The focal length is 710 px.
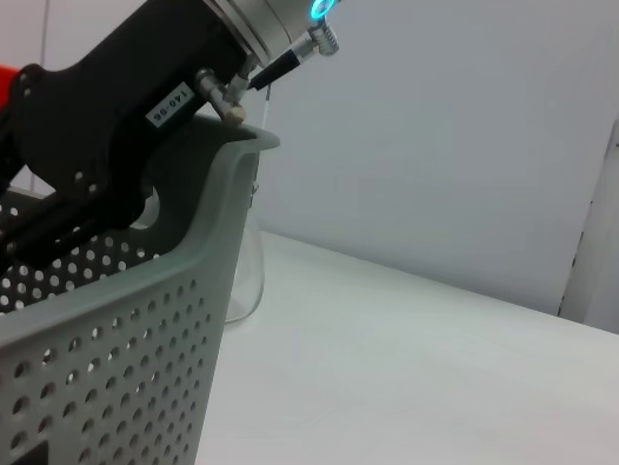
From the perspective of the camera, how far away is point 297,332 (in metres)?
0.618

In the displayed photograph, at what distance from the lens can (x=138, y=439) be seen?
256 millimetres

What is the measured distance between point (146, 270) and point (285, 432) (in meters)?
0.260

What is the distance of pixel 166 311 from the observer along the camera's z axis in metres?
0.249

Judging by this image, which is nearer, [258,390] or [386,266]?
[258,390]

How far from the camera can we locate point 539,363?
2.155 ft

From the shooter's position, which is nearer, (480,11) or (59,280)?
(59,280)

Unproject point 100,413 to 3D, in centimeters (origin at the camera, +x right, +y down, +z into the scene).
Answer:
(-6.5, 5.7, 22.3)

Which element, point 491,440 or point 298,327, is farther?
point 298,327

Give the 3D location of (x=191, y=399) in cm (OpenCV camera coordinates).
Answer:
(-4.9, 7.0, 29.9)

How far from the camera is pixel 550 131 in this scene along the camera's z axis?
32.13 inches

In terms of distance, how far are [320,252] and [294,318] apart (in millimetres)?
242

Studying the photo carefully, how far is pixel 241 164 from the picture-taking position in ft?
0.866

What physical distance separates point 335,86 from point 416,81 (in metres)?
0.096

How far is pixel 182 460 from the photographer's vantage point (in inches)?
12.18

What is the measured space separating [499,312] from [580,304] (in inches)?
5.30

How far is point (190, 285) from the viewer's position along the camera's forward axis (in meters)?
0.267

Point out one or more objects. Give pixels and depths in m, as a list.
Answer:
- bin (101,398): 0.221 m
